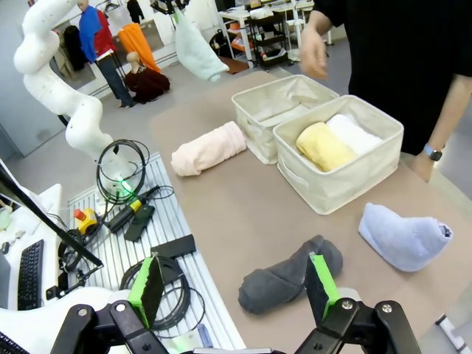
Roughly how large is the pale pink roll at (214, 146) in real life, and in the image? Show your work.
Real span ≈ 23.2 cm
Edge pixels: (173, 168), (242, 133)
Span in the image = √((242 − 173)² + (168 − 133)²) = 77 px
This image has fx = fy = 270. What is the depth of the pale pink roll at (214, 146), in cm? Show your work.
Distance = focal length × real span ÷ span in the image = 270 × 23.2 ÷ 77 = 81.4 cm
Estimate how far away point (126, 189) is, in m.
1.007
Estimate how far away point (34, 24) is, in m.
0.504
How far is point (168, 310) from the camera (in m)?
0.677
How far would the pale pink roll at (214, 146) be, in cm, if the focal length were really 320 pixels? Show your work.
Distance = focal length × real span ÷ span in the image = 320 × 23.2 ÷ 77 = 96.4 cm
